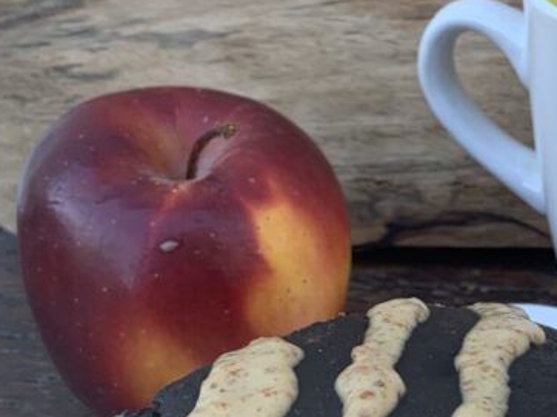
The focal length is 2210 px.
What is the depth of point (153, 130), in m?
0.515
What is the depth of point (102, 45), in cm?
56.2
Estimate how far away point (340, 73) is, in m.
0.563
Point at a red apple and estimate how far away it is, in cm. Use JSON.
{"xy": [173, 237], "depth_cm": 48.7}
